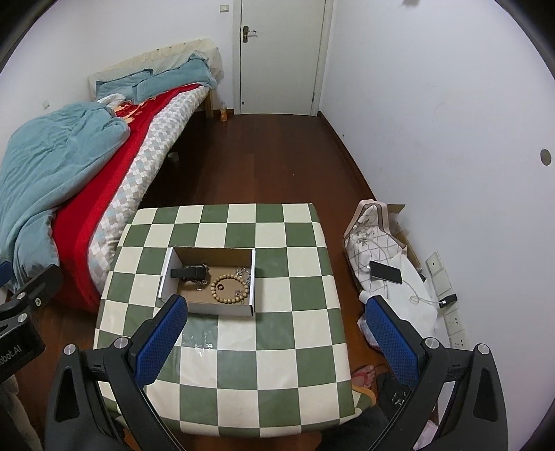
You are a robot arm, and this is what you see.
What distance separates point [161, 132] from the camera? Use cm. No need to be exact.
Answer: 89cm.
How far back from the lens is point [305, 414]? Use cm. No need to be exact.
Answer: 27cm.
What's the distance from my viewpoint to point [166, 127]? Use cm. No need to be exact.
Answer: 94cm.
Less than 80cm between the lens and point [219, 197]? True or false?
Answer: False.
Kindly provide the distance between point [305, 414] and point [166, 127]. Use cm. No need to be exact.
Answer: 126cm.
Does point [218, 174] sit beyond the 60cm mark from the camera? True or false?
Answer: True.
